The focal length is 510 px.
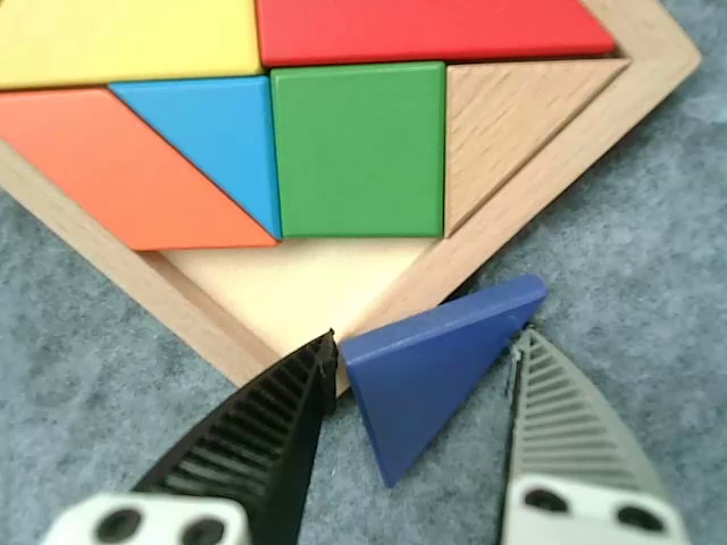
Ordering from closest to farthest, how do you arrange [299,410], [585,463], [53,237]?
[585,463]
[299,410]
[53,237]

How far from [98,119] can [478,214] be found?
0.274 feet

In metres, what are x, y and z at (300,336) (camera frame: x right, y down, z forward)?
(-0.016, 0.016, 0.127)

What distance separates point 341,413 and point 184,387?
1.67 inches

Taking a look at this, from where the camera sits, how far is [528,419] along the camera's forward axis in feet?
0.304

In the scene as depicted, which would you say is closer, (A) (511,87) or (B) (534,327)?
(A) (511,87)

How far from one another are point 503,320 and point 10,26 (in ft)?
0.399

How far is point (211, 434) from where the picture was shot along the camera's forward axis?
0.092m

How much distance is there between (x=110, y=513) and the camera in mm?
72

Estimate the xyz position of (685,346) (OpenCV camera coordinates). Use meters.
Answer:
(0.075, 0.017, 0.120)

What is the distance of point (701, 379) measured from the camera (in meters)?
0.122

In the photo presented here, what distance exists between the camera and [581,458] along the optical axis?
8.3 centimetres

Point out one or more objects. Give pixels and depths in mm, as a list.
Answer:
- dark blue triangle (426,362): 114 mm

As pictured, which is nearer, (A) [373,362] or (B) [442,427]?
(A) [373,362]

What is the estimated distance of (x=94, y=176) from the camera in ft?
0.373

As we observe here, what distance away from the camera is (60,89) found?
0.111 metres

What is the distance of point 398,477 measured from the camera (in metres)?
0.130

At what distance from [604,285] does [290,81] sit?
0.270ft
